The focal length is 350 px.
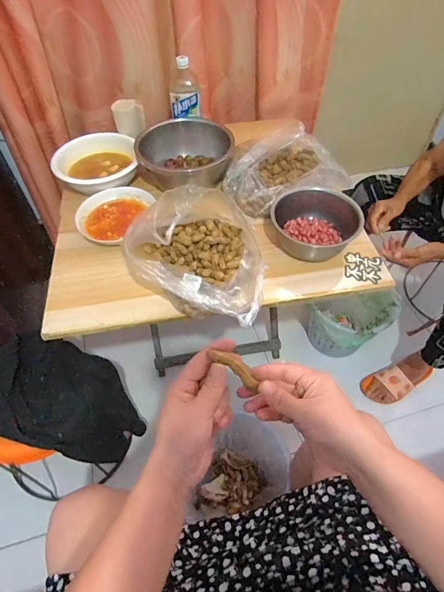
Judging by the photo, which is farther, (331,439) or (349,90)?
(349,90)

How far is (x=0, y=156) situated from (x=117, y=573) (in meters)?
1.326

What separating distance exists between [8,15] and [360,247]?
0.995 m

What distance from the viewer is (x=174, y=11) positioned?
92.4 cm

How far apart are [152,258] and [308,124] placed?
83.4 cm

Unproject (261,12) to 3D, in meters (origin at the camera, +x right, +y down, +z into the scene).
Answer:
(0.105, -0.760, 0.936)

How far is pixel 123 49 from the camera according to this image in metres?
0.929

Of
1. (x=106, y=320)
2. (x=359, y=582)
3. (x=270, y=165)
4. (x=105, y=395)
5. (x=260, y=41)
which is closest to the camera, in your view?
(x=359, y=582)

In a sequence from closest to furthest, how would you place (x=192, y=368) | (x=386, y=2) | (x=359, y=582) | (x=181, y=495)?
(x=181, y=495)
(x=192, y=368)
(x=359, y=582)
(x=386, y=2)

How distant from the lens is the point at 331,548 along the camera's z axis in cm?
42.5

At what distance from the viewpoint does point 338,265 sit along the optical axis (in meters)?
0.753

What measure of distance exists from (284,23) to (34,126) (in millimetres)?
763

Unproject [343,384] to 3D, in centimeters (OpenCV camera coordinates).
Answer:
(44.4, 32.2, 127.9)

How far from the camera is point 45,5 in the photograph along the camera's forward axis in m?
0.920

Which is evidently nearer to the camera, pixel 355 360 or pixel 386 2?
pixel 355 360

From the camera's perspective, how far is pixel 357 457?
31.3 cm

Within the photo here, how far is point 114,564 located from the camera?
27.2 centimetres

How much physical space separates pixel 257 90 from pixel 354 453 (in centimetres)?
111.0

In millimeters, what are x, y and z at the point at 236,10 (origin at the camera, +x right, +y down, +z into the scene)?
(39, -793, 970)

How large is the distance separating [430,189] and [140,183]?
81.7cm

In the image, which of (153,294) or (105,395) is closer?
(153,294)

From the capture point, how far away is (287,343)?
4.270ft

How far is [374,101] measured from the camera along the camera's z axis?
71.63 inches
